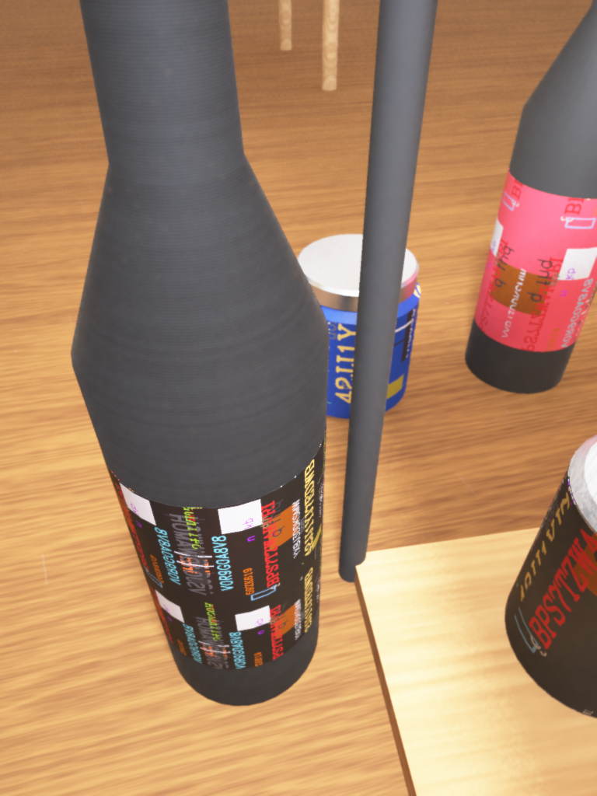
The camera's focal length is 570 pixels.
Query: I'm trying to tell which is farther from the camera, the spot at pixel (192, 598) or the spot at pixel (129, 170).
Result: The spot at pixel (192, 598)
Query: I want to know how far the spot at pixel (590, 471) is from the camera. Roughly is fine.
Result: 21 centimetres
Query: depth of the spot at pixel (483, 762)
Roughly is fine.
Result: 23 centimetres
